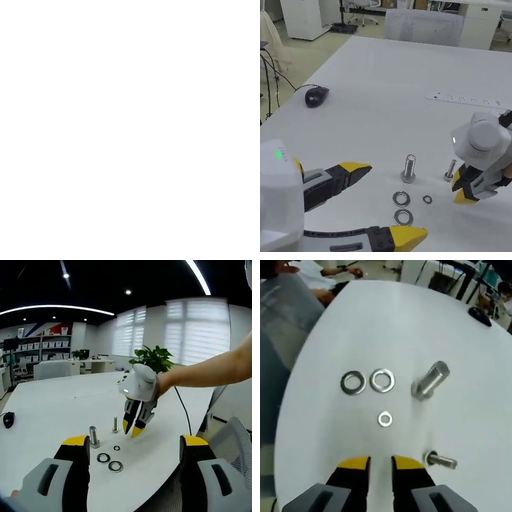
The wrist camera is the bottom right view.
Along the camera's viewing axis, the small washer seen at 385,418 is 6.3 inches out.
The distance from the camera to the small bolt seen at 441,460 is 4.2 inches.
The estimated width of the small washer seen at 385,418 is 0.7 inches.
